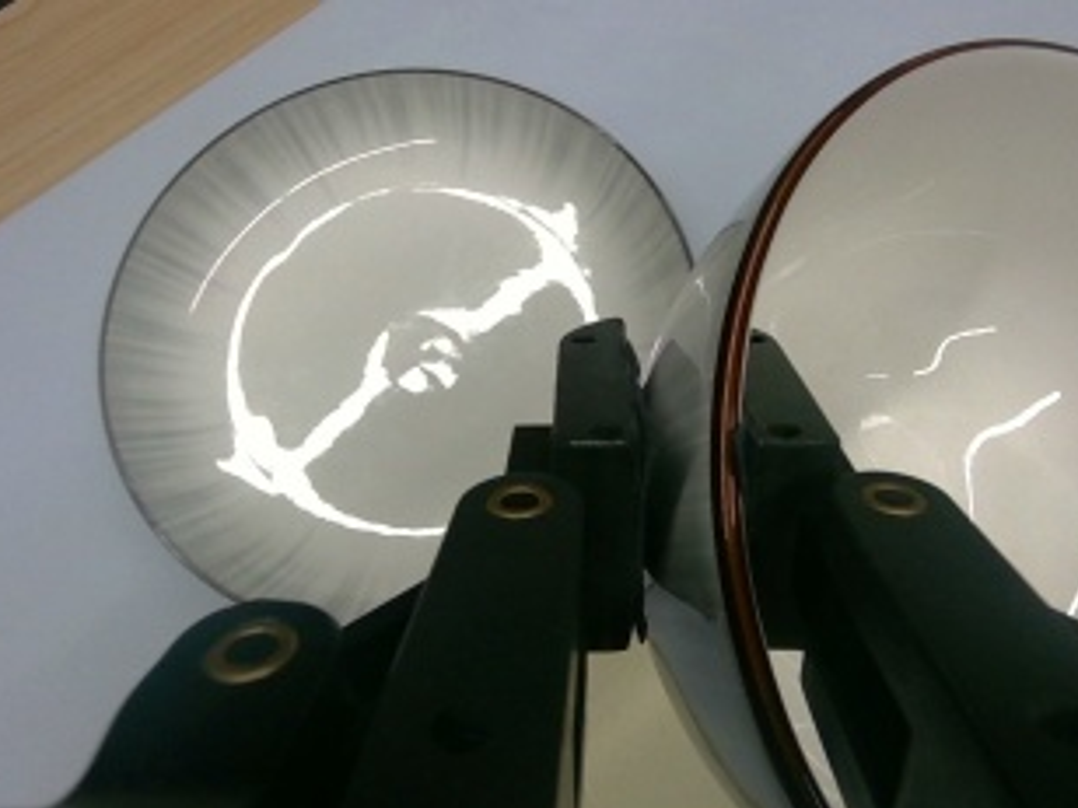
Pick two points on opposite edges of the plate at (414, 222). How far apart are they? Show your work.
Actual span ≈ 17.9 cm
Opposite edges: (151, 523), (570, 111)
Apparent span = √((570 - 151)² + (523 - 111)²) = 588 px
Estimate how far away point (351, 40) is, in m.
0.288
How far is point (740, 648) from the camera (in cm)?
7.3
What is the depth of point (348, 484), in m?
0.242
